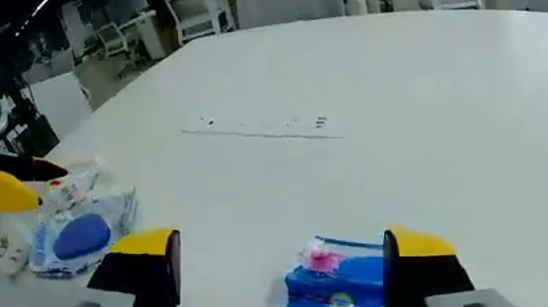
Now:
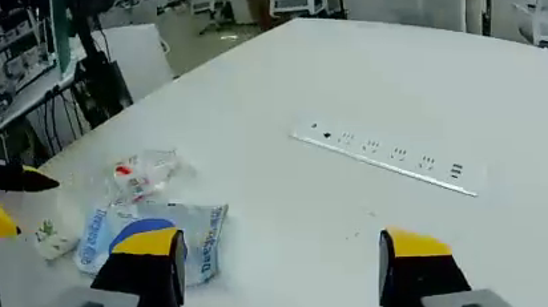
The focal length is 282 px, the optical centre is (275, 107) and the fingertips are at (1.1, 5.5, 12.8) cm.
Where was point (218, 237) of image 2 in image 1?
[133, 215]
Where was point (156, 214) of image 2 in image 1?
[84, 212]
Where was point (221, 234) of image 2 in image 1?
[134, 213]
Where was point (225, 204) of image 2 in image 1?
[133, 187]
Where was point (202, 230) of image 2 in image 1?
[119, 212]
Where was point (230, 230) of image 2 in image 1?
[141, 208]
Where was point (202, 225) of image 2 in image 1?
[119, 209]
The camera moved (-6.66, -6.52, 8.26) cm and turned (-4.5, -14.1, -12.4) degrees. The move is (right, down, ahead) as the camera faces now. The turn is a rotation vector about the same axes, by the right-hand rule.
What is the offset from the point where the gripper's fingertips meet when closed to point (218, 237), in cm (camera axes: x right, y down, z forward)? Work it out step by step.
In image 1: (133, 215)
Lens distortion: significant, but it mostly cancels in the depth
Corrected for the turn = (133, 215) rotated by (4.5, 14.1, 12.4) degrees = (199, 160)
Shift in y = 160 - 237 = -77 px
Pixels from centre = 160 - 107 = 53 px
Depth = (focal length * move down - pixels from centre * move ahead) / shift = (282 * (-6.52) - 53 * 8.26) / (-77) = (-1838.64 - 437.78) / (-77) = -2276.42 / (-77) = 29.6 cm
Right of the camera ≈ -6.5 cm
Down from the camera ≈ 15.1 cm
From the fingertips = (right, down, depth) - fingertips = (-6.5, 15.1, 29.6) - (1.1, 5.5, 12.8) = (-7.6, 9.6, 16.8) cm
Would closing now pinch that exact spot? no
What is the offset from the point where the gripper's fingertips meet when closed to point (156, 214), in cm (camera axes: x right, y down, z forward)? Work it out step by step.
In image 1: (84, 212)
Lens distortion: significant, but it mostly cancels in the depth
Corrected for the turn = (84, 212) rotated by (4.5, 14.1, 12.4) degrees = (162, 146)
Shift in y = 146 - 214 = -68 px
Pixels from centre = 146 - 107 = 39 px
Depth = (focal length * move down - pixels from centre * move ahead) / shift = (282 * (-6.52) - 39 * 8.26) / (-68) = (-1838.64 - 322.14) / (-68) = -2160.78 / (-68) = 31.8 cm
Right of the camera ≈ -15.2 cm
Down from the camera ≈ 13.8 cm
From the fingertips = (right, down, depth) - fingertips = (-15.2, 13.8, 31.8) - (1.1, 5.5, 12.8) = (-16.3, 8.3, 19.0) cm
Would closing now pinch that exact spot? no
